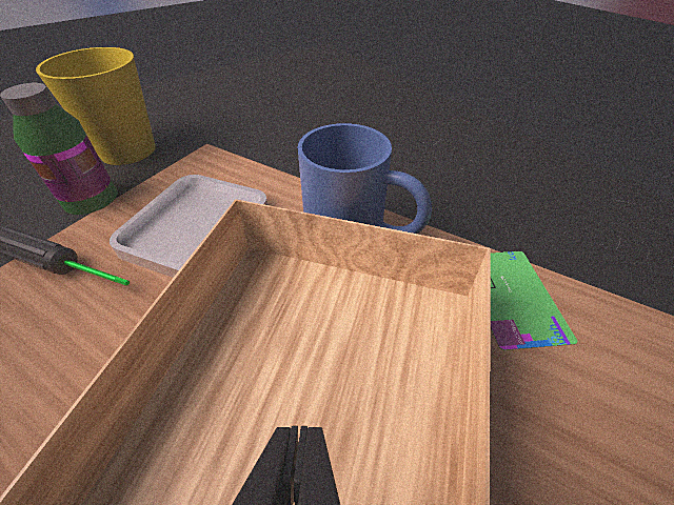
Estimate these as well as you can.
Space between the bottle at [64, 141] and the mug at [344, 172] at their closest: 193 mm
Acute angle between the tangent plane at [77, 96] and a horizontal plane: 82°
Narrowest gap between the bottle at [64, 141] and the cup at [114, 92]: 25 mm
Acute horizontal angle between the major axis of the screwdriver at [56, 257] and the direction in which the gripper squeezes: 21°
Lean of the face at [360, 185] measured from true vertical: 0°
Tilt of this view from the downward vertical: 44°
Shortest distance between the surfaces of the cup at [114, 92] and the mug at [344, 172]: 205 mm
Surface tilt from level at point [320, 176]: 90°
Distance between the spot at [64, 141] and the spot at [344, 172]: 236 mm
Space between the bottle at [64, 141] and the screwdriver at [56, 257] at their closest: 41 mm
